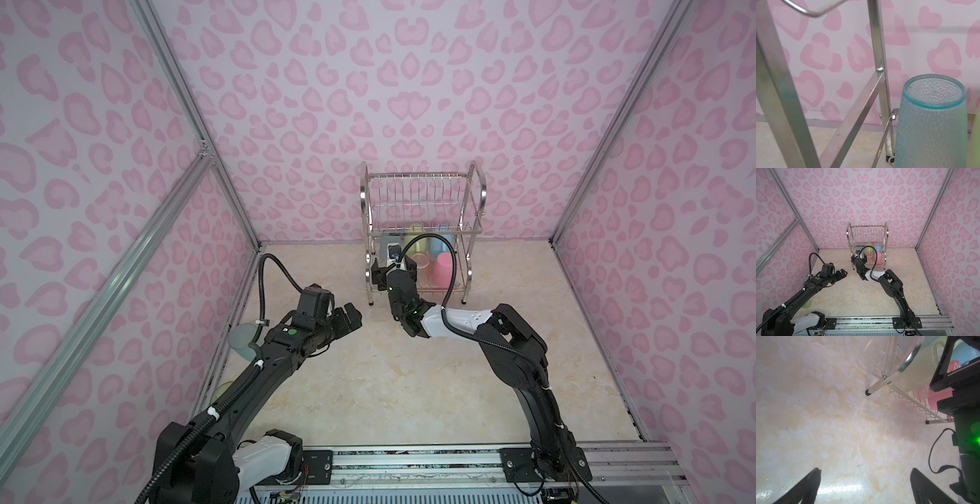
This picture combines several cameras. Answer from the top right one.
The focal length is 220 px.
depth to the spot at pixel x=976, y=83 (inches):
13.5
the spot at pixel x=836, y=80 vs the spot at pixel x=763, y=66 closest:
spot at pixel x=763, y=66
the spot at pixel x=970, y=16 observed depth (inches):
11.9
the spot at pixel x=770, y=74 depth value (inches):
4.2
the spot at pixel x=863, y=31 distance from viewpoint (inches):
14.5
estimated depth of the spot at pixel x=913, y=17 (inches):
13.0
